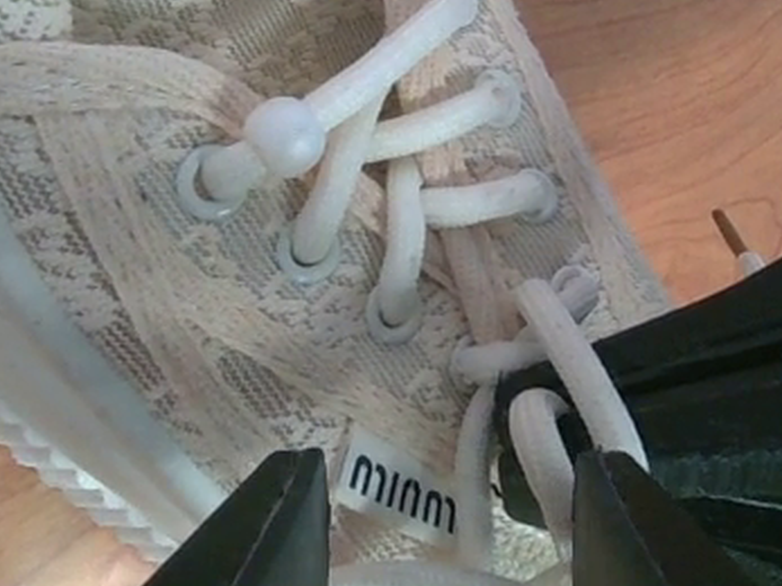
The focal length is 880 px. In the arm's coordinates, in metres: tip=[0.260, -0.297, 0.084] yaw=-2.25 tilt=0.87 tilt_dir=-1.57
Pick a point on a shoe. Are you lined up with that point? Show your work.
Shoe: pixel (143, 82)
Going straight down, the gripper lands at: (344, 470)
Gap right in the picture ≈ -0.026 m
Gap up in the picture ≈ 0.046 m
Picture right, in the arm's axes = (cos(yaw), sin(yaw)) = (cos(-2.25), sin(-2.25)) = (-0.628, -0.778)
Picture up, in the arm's axes = (-sin(yaw), cos(yaw)) = (0.778, -0.628)
Move = gap right · picture right + gap up · picture up = -0.026 · (-0.628, -0.778) + 0.046 · (0.778, -0.628) = (0.052, -0.009) m
New position = tip + move = (0.260, -0.297) + (0.052, -0.009) = (0.312, -0.306) m
Distance to move = √(0.052² + (-0.009)²) = 0.053 m
Lined up (within 0.02 m)? 0.053 ≥ 0.02, so no
